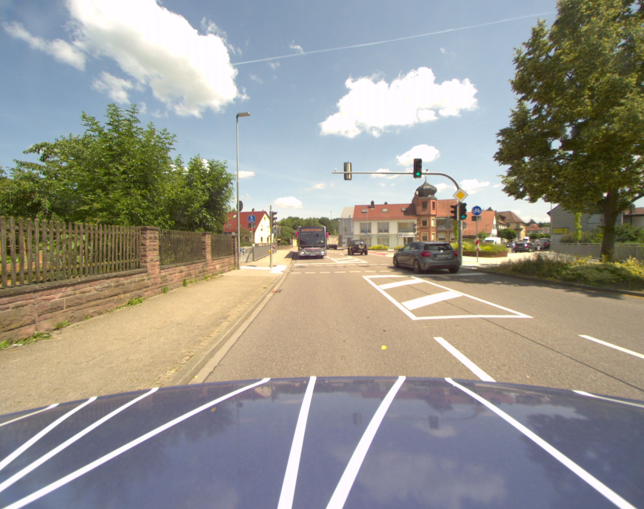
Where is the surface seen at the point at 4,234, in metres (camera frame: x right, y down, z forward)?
(-4.52, -0.28, 3.58)

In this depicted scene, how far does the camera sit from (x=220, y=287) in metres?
9.14

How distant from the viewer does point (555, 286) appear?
28.4 feet

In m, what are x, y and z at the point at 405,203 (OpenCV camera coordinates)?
(17.41, -10.79, 55.77)

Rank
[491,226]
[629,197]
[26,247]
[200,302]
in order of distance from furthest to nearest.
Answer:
[491,226], [629,197], [200,302], [26,247]

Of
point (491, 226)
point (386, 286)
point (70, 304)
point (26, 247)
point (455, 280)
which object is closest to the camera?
point (26, 247)

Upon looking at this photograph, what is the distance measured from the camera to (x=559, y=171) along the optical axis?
9.01 metres

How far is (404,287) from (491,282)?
367 centimetres

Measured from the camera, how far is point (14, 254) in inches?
146

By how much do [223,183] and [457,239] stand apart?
46.6m

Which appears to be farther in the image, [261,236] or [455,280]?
[261,236]

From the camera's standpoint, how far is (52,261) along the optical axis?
4.27 metres

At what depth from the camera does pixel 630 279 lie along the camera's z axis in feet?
26.5

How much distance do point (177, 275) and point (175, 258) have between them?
0.58 m

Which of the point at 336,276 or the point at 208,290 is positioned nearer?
the point at 208,290

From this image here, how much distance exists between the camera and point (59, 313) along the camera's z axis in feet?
13.9

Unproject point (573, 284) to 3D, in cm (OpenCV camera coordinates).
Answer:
(807, 94, 876)

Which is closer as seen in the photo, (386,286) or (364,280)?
(386,286)

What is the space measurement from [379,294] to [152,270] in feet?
20.7

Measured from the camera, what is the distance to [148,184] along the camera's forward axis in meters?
6.84

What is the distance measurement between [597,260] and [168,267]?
14.7 metres

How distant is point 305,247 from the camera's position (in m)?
23.0

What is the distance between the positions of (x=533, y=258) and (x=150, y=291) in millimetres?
12948
